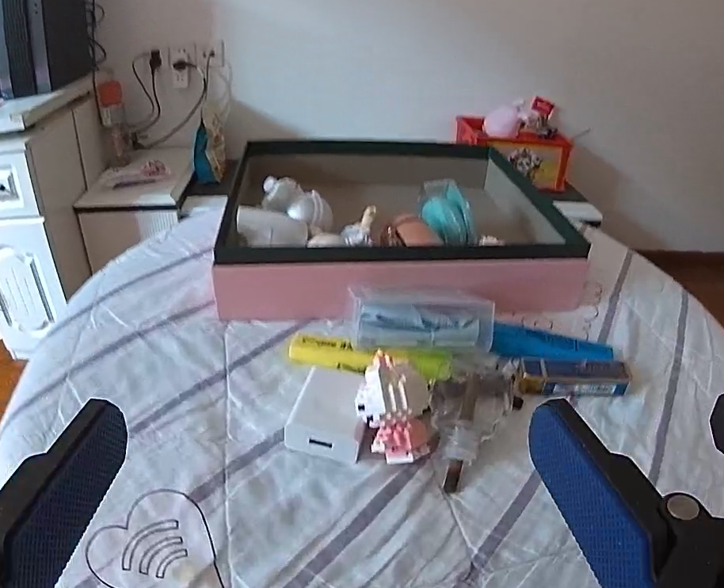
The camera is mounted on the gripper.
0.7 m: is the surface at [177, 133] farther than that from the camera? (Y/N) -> Y
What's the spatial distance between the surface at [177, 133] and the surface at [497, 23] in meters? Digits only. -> 1.06
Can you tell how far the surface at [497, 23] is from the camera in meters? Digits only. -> 1.31
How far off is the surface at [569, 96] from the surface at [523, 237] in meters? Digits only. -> 1.29
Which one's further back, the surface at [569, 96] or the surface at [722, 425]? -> surface at [569, 96]
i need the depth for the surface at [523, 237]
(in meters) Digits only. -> 0.46
